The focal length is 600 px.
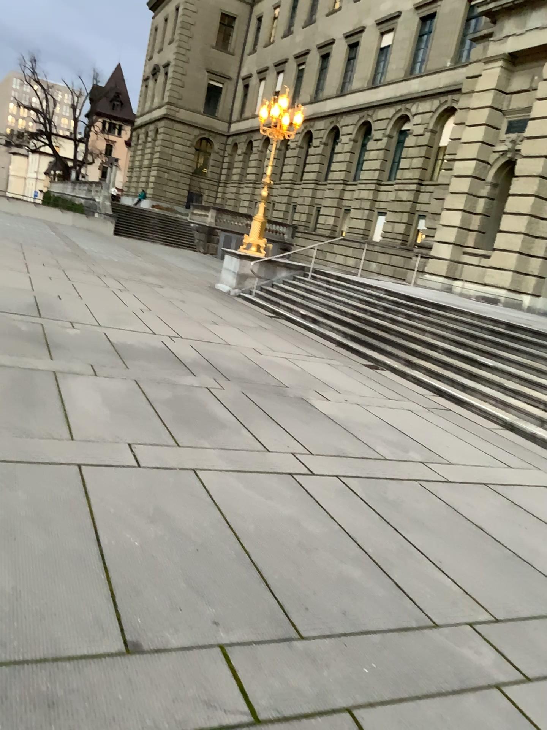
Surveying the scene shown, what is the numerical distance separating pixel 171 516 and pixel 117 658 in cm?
117

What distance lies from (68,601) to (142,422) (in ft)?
7.66

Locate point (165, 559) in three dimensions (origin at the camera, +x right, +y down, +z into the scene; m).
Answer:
(-0.52, 0.97, 2.91)

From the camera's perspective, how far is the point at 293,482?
4.29 meters

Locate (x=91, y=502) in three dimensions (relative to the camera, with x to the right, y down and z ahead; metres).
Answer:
(-0.99, 0.79, 3.30)

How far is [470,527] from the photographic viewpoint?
13.8ft

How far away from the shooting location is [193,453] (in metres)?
4.38

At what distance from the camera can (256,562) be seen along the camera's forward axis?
308 cm

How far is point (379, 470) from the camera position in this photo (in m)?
4.93

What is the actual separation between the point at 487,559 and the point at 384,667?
5.07ft

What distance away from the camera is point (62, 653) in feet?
7.13

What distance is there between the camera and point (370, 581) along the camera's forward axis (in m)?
3.15

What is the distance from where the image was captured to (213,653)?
2.35m

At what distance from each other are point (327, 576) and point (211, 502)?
0.90 m

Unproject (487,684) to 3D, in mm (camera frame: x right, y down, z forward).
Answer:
(898, 1368, 2531)

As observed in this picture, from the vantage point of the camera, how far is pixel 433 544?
378 cm

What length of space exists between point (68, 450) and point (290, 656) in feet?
6.88
